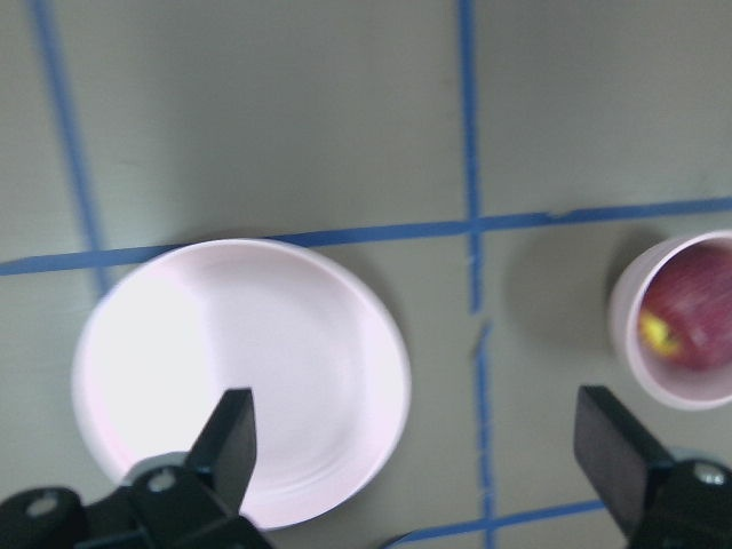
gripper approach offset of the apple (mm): 189
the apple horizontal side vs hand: right
